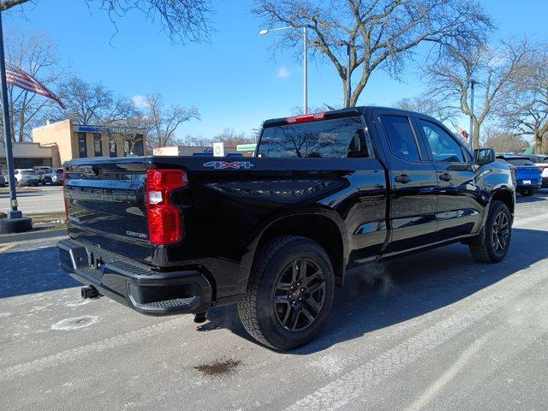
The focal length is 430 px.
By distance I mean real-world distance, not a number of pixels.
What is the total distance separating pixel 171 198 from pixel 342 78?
14.4m

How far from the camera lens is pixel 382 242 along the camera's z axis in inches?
166

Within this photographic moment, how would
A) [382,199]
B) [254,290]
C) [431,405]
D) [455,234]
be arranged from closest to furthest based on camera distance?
[431,405] → [254,290] → [382,199] → [455,234]

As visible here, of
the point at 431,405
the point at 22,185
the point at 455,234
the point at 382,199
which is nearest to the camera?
the point at 431,405

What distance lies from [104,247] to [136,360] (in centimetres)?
92

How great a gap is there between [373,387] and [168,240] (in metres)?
1.68

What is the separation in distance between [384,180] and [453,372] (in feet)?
5.82

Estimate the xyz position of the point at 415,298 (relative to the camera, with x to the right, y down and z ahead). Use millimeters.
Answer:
(1531, 1004, 4699)

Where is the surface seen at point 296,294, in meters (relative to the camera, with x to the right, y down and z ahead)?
(0.18, 0.71, 3.48)

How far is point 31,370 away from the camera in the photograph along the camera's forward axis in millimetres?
3248

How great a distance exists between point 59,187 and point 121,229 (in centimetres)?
3850

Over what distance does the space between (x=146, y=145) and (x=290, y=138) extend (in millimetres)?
51587

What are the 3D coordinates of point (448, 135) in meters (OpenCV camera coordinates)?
(2.10, -0.84, 5.24)

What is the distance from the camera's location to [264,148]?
17.0ft

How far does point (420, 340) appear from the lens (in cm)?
364

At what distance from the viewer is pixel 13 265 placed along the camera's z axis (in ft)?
20.7

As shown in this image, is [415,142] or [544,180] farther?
[544,180]

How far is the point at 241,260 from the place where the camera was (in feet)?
10.1

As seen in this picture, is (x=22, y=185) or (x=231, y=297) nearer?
(x=231, y=297)

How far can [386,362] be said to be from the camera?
10.7 ft

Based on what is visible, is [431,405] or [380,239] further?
[380,239]

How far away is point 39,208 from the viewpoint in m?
15.6

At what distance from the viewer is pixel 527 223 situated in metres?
10.1
